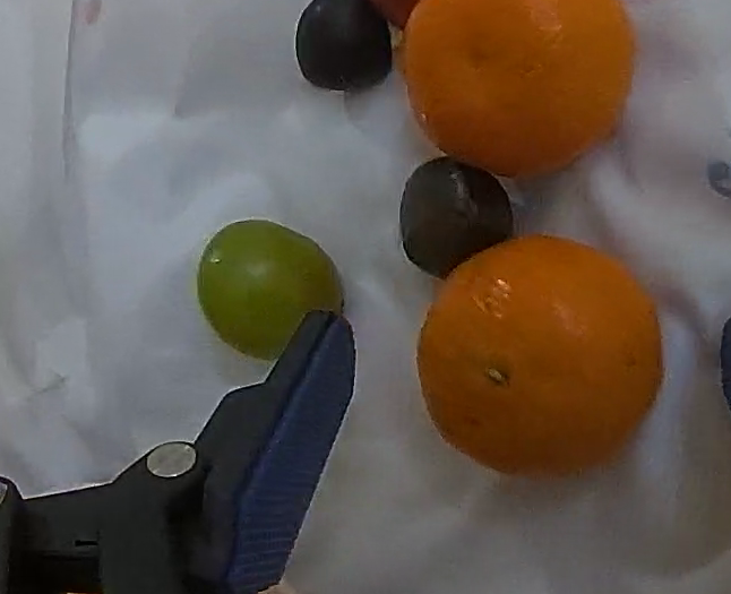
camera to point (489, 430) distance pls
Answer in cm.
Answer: approximately 11.2cm
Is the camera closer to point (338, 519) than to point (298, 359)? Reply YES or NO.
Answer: NO
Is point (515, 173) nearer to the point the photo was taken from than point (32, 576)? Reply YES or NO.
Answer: NO
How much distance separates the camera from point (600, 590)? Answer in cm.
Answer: approximately 12.2cm
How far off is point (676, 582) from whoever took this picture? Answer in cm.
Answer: approximately 11.3cm
